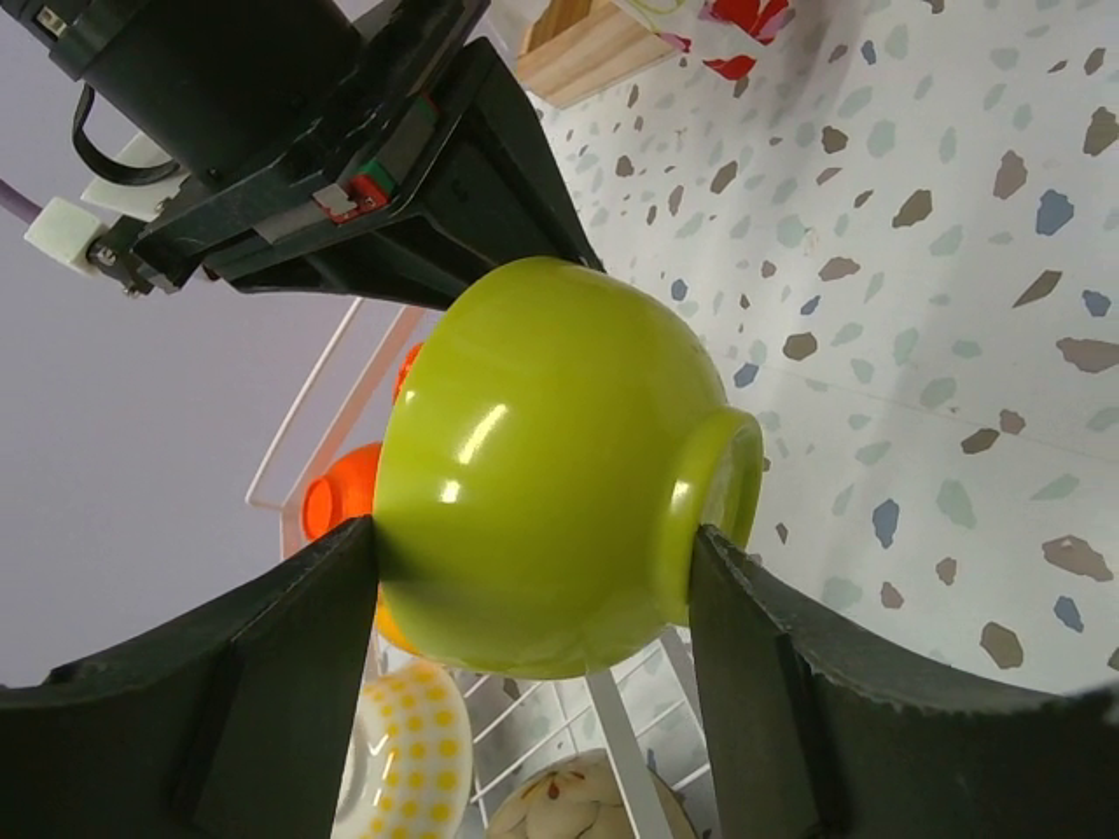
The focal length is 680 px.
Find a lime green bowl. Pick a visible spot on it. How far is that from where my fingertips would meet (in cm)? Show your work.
Where the fingertips would meet: at (532, 537), depth: about 14.8 cm
Lime green bowl: at (565, 441), depth: about 12.8 cm
Ahead = object depth - fingertip depth = 12.8 - 14.8 = -2.0 cm
Right of the fingertips: about 0.7 cm
Down from the fingertips: about -2.1 cm
Straight-line distance = sqrt(ahead^2 + right^2 + down^2) = sqrt((-2.0)^2 + 0.7^2 + (-2.1)^2) = 3.0 cm
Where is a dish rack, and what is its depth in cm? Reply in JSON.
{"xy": [527, 724], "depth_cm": 42.3}
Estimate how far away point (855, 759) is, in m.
0.062
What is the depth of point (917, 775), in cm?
5.3
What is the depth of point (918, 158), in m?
0.308
